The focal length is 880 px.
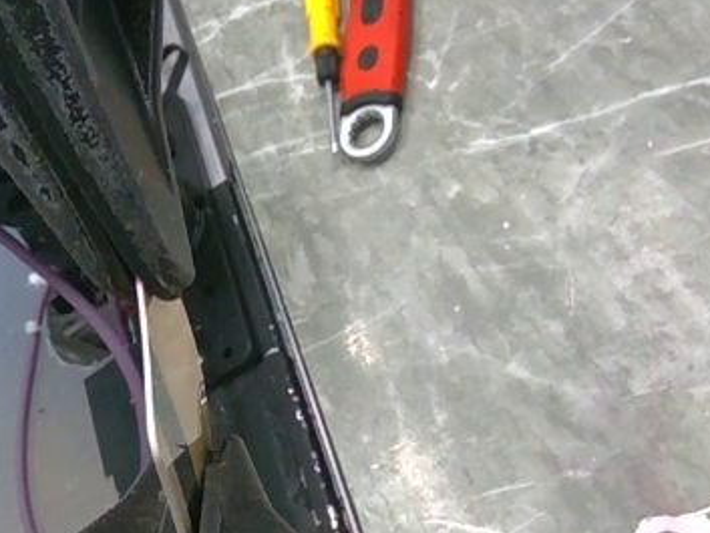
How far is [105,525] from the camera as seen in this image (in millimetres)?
95

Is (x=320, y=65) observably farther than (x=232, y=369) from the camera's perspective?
Yes

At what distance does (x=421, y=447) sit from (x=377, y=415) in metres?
0.028

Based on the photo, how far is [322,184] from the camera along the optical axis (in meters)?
0.478

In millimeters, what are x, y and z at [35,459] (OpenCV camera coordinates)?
(-193, 116, 500)

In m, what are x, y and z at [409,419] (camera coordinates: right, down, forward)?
(0.024, 0.071, 0.406)

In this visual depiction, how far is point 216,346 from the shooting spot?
1.520 feet

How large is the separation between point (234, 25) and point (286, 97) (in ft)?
0.258

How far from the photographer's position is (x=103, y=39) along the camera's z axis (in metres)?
0.116

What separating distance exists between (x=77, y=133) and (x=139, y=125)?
1.5 centimetres

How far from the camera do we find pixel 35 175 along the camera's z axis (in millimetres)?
106

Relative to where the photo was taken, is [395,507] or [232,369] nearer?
[395,507]

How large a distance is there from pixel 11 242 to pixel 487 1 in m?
0.270

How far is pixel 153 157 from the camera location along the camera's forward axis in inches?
4.74

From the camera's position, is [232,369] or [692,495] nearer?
[692,495]

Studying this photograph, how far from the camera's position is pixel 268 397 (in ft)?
1.457

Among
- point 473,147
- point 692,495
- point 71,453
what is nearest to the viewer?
point 692,495

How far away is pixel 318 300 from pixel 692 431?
186mm

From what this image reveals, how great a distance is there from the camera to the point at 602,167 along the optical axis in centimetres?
40.9

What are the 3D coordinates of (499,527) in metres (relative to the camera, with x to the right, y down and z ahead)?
(0.060, 0.110, 0.369)

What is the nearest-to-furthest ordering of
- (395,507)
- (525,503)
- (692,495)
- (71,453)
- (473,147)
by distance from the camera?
(692,495)
(525,503)
(395,507)
(473,147)
(71,453)

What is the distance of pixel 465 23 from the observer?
474 millimetres

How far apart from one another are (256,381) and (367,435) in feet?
0.237
